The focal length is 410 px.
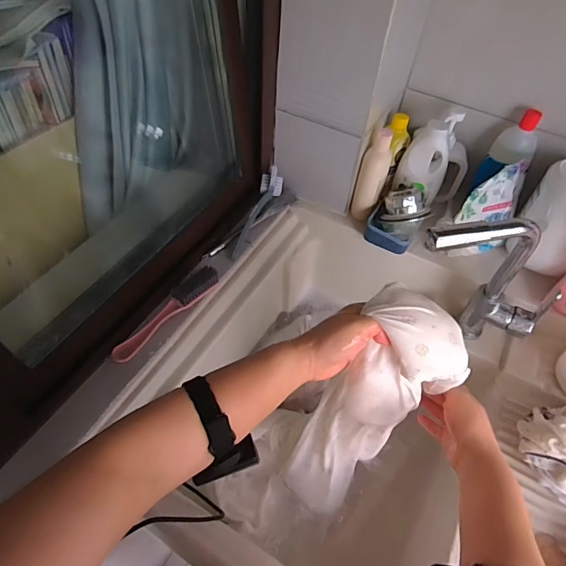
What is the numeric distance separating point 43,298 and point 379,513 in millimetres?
678

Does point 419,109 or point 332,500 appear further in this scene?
point 419,109

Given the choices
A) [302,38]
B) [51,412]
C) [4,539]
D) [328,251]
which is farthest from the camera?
[328,251]

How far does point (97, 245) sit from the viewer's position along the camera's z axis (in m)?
0.773

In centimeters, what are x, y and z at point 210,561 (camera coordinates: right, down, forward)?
(-8.3, 31.8, 45.8)

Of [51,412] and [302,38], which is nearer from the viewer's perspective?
[51,412]

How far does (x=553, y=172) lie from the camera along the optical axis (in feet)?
2.120

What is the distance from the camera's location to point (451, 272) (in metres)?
0.717

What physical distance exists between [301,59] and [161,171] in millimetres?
362

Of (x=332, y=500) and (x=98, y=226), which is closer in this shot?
(x=332, y=500)

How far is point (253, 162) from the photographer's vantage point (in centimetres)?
73.2

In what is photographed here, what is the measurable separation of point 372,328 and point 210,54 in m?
0.461

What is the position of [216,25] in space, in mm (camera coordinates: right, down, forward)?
(-91, -349, 560)

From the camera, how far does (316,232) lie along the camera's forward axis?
2.681ft

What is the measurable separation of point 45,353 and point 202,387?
10.06 inches

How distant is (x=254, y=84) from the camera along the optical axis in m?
0.649

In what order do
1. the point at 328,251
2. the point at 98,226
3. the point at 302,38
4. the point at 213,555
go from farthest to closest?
1. the point at 328,251
2. the point at 98,226
3. the point at 302,38
4. the point at 213,555

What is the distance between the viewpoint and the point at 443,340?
401 mm

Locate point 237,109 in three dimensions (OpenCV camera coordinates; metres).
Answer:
(-0.073, -0.276, 0.656)

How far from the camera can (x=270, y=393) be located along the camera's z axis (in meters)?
0.409

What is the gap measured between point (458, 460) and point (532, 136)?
0.540m

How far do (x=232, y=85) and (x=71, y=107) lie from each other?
0.247m

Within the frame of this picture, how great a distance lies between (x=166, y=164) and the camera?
2.726 feet
